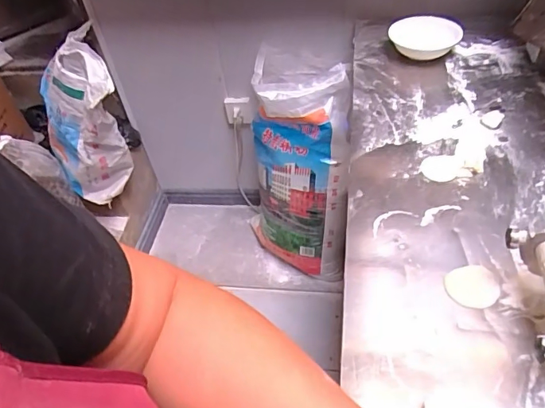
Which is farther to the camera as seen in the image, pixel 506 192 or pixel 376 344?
pixel 506 192

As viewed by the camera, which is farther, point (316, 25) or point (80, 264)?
point (316, 25)

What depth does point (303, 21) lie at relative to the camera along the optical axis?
1325 mm

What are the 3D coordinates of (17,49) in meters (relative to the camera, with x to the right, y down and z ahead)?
(-1.067, -0.645, 1.925)

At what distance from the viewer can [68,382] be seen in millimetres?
215

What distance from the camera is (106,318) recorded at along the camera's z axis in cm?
26.3

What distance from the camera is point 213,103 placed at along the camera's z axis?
1572 mm

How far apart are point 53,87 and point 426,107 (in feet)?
3.218

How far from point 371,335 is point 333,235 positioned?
0.883 m

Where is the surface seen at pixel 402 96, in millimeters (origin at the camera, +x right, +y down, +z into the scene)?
(282, -234, 1004)

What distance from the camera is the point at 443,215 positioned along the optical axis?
0.766 m

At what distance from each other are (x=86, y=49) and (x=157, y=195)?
81.9 centimetres

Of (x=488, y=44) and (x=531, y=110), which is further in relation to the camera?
(x=488, y=44)

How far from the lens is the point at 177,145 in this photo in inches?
69.52

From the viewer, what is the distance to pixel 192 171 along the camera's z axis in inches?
72.65

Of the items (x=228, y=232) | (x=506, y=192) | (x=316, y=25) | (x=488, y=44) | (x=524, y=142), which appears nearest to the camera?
(x=506, y=192)

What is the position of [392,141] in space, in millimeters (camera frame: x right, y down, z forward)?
(236, -122, 906)

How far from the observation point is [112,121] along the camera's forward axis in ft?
4.312

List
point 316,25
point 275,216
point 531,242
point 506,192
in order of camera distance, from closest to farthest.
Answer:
point 531,242 → point 506,192 → point 316,25 → point 275,216

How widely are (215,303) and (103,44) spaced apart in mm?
1420

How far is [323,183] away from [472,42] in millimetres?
549

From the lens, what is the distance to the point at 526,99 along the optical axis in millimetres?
955

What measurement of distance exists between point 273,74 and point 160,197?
790 millimetres
